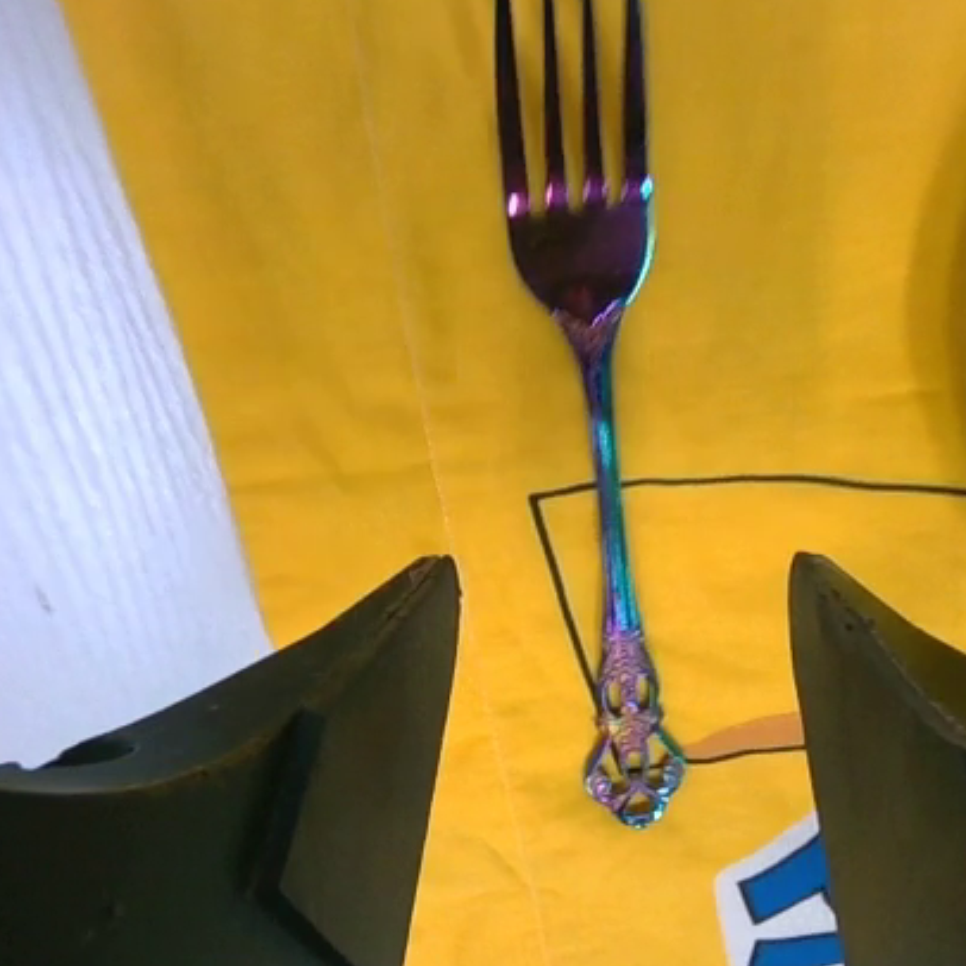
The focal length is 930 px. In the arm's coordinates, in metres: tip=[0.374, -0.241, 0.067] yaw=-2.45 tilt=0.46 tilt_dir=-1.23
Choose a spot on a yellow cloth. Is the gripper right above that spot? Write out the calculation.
Yellow cloth: at (869, 55)
Where the gripper would land: (584, 459)
Gap right in the image: about 0.051 m
Gap up in the image: about 0.076 m
Image right, in the arm's axes = (cos(yaw), sin(yaw)) = (cos(-2.45), sin(-2.45)) = (-0.770, -0.638)
Image up, in the arm's axes = (-sin(yaw), cos(yaw)) = (0.638, -0.770)
Move = gap right * image right + gap up * image up = 0.051 * (-0.770, -0.638) + 0.076 * (0.638, -0.770) = (0.009, -0.091) m
Target = tip + move = (0.374, -0.241) + (0.009, -0.091) = (0.383, -0.332) m
Length of the move = sqrt(0.009^2 + (-0.091)^2) = 0.091 m
Lined up (within 0.02 m)? 0.091 >= 0.02, so no
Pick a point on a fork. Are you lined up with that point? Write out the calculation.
Fork: at (584, 251)
Where the gripper would land: (584, 459)
Gap right in the image: about 0.001 m
Gap up in the image: about 0.043 m
Image right, in the arm's axes = (cos(yaw), sin(yaw)) = (cos(-2.45), sin(-2.45)) = (-0.770, -0.638)
Image up, in the arm's axes = (-sin(yaw), cos(yaw)) = (0.638, -0.770)
Move = gap right * image right + gap up * image up = 0.001 * (-0.770, -0.638) + 0.043 * (0.638, -0.770) = (0.027, -0.034) m
Target = tip + move = (0.374, -0.241) + (0.027, -0.034) = (0.401, -0.275) m
Length of the move = sqrt(0.027^2 + (-0.034)^2) = 0.043 m
Lined up (within 0.02 m)? 0.043 >= 0.02, so no
